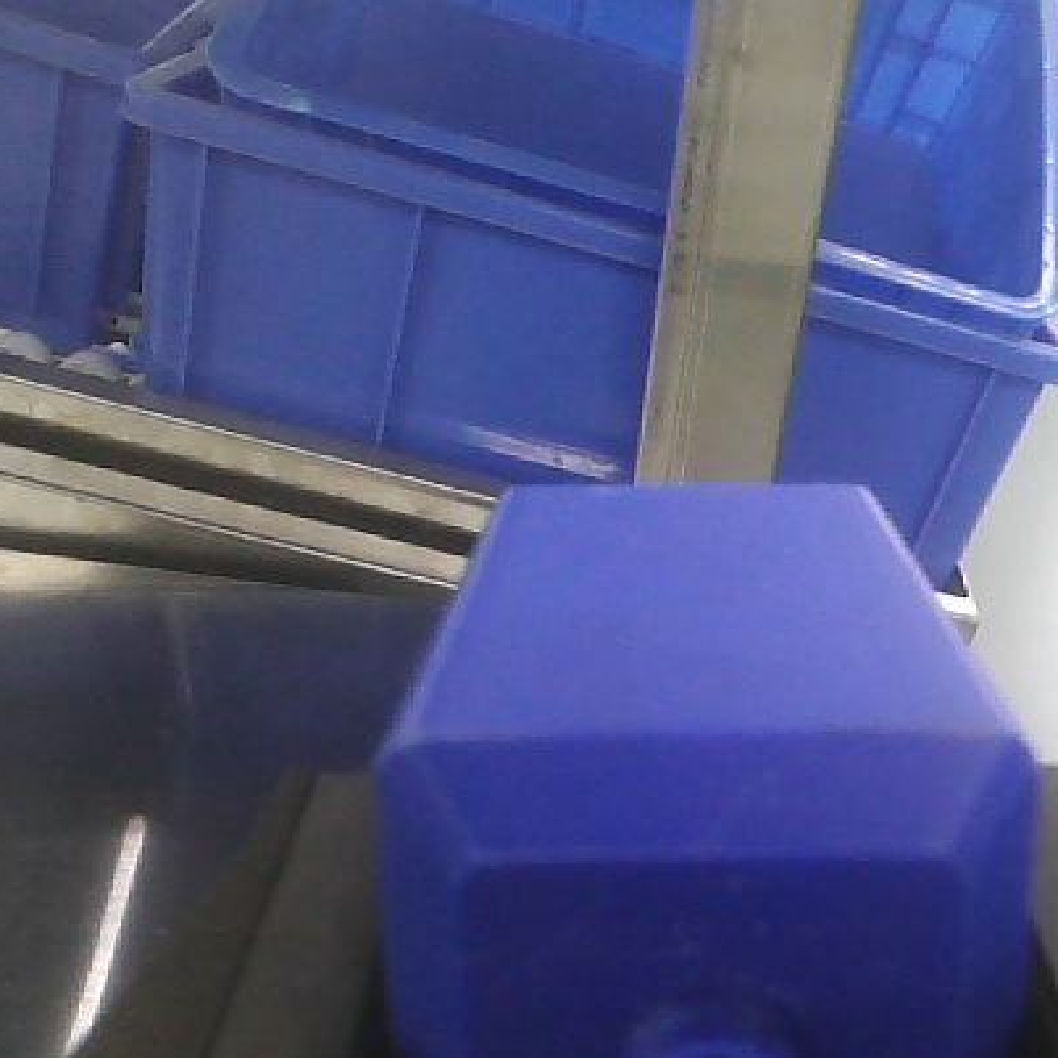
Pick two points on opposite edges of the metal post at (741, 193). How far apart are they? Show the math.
Real span ≈ 6.2 cm
Opposite edges: (673, 184), (822, 205)
Span in the image = √((822 − 673)² + (205 − 184)²) = 150 px
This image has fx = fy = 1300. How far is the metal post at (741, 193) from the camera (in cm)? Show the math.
Depth = focal length × real span ÷ span in the image = 1300 × 6.2 ÷ 150 = 53.7 cm
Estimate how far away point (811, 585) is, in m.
0.094
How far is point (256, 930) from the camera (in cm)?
8.6
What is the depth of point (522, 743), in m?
0.074
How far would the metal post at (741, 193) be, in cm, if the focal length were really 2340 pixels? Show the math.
Depth = focal length × real span ÷ span in the image = 2340 × 6.2 ÷ 150 = 96.7 cm
